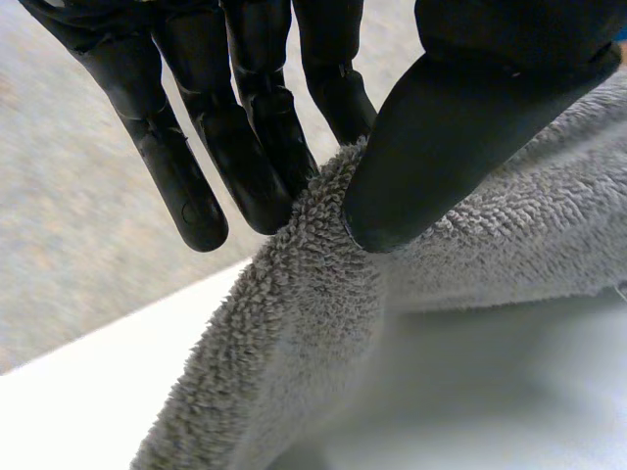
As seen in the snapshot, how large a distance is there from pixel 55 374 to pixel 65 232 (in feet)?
0.725

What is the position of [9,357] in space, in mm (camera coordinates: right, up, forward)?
(-487, -191, 609)

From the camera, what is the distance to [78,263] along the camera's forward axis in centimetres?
63.6

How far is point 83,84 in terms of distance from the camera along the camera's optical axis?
605 millimetres

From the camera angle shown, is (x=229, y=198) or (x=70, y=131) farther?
(x=229, y=198)

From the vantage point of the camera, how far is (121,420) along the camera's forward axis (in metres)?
0.457

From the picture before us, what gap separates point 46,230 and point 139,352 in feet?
0.819

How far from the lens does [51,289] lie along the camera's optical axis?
2.044ft

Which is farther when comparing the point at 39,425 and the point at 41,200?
the point at 41,200

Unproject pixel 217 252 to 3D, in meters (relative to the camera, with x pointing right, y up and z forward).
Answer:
(-0.187, -0.027, 0.737)

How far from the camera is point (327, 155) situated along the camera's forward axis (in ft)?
2.687

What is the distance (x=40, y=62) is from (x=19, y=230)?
25.9 centimetres

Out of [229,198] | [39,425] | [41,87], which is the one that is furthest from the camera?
[229,198]

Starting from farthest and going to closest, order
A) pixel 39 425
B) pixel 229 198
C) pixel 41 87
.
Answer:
pixel 229 198
pixel 41 87
pixel 39 425

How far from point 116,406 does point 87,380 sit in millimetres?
99

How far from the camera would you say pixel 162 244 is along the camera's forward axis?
69.2cm

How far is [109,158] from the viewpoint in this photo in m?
0.635

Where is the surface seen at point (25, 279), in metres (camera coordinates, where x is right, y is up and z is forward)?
(-0.458, -0.066, 0.605)

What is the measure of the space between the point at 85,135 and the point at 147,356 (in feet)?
1.203

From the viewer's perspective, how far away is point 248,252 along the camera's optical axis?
77.0cm

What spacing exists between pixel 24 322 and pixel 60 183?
0.759ft

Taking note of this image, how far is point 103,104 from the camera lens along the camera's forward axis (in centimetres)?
62.0

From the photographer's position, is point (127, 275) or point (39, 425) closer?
point (39, 425)
